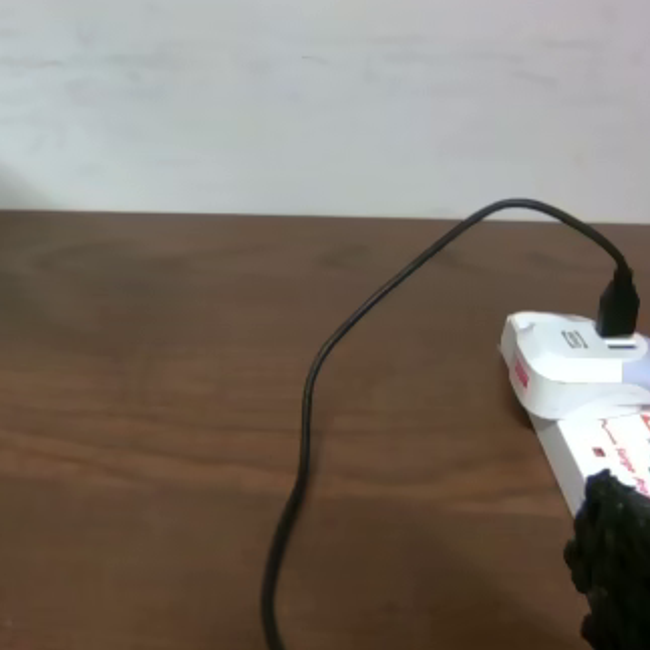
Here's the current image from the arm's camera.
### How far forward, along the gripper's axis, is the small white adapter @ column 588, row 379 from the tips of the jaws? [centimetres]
Approximately 20.4 cm.

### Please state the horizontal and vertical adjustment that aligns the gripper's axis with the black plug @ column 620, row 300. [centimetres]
Right 19.3 cm, down 5.7 cm.

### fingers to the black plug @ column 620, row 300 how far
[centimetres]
Approximately 30.4 cm.

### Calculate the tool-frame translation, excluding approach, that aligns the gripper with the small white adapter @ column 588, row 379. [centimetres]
Right 17.2 cm, down 8.8 cm.

